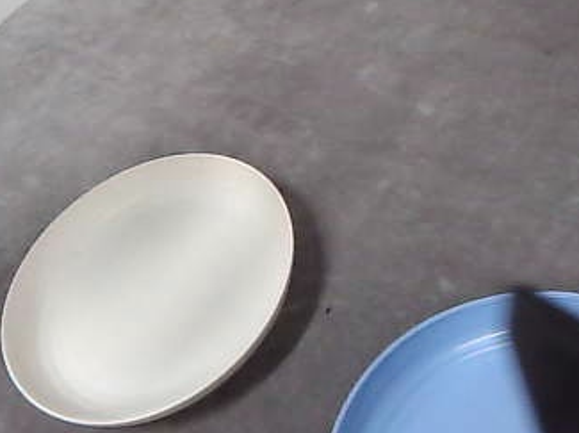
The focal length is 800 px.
To fix the centring error on the white plate at column 152, row 282, should the camera be rotated right or left?
left
If this photo were flipped horizontally, which side would the white plate at column 152, row 282 be on, left or right?
right
